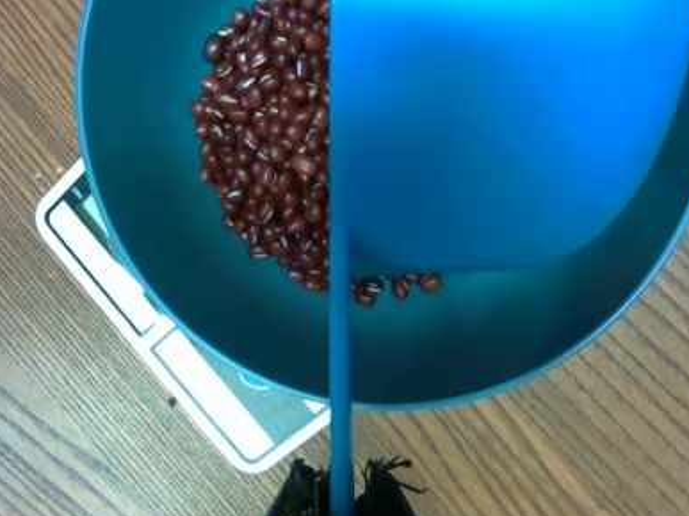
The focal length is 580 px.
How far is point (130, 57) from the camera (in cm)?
17.0
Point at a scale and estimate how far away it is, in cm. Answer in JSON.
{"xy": [253, 420], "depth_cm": 24.7}
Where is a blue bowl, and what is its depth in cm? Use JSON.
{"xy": [447, 346], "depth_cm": 18.5}
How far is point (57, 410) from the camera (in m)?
0.27
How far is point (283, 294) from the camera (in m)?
0.20
